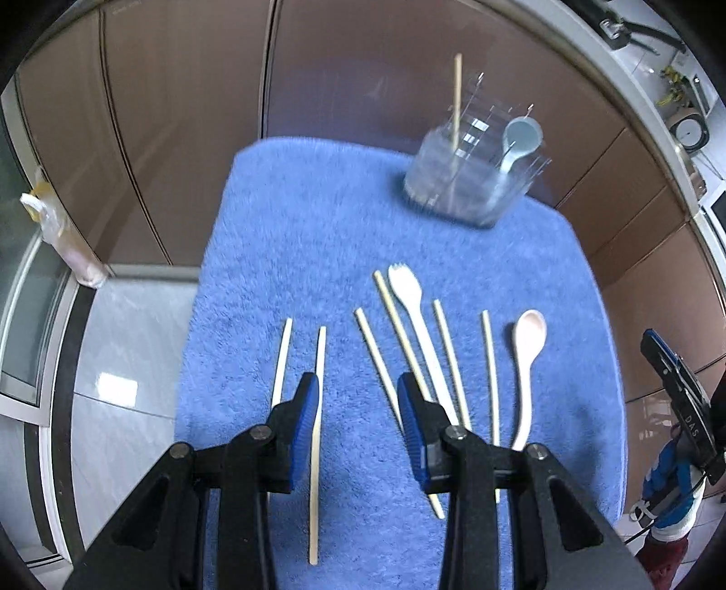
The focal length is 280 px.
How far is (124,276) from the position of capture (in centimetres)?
60.4

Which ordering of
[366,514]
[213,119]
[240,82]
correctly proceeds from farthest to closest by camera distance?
[213,119] → [240,82] → [366,514]

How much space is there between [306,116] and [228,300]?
0.27m

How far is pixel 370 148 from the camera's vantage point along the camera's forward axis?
1.159 feet

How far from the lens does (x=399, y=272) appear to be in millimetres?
266

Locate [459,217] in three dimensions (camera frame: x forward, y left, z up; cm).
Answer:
(31.6, -12.4, 10.8)

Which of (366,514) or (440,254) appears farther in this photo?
(440,254)

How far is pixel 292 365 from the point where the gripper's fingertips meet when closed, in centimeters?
9.3

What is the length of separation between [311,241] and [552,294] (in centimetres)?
32.2

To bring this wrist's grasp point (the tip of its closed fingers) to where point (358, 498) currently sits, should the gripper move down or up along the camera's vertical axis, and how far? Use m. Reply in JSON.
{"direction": "down", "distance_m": 0.109}

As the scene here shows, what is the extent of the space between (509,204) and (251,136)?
365mm

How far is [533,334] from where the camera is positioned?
25.7 cm

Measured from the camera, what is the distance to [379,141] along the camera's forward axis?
0.35 metres

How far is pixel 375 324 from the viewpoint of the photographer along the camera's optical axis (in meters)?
0.24

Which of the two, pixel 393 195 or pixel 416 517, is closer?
pixel 416 517

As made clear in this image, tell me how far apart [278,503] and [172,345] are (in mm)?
607

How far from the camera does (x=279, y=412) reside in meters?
0.09

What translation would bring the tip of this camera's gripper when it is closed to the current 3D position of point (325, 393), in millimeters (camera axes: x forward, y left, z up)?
(74, 25, -32)

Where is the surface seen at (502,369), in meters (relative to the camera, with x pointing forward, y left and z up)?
(0.249, -0.144, -0.065)

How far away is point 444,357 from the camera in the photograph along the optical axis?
9.43 inches

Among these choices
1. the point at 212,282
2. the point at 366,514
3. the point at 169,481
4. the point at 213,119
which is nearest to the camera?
the point at 169,481

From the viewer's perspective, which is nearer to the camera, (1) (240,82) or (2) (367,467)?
(2) (367,467)

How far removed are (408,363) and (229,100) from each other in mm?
388

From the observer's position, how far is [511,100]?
26.7cm

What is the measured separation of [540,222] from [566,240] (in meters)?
0.07

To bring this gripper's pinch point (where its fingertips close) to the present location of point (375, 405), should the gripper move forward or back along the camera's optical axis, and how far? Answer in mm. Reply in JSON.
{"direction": "forward", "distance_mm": 78}

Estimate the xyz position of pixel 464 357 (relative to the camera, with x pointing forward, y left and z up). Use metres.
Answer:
(0.244, -0.099, -0.049)
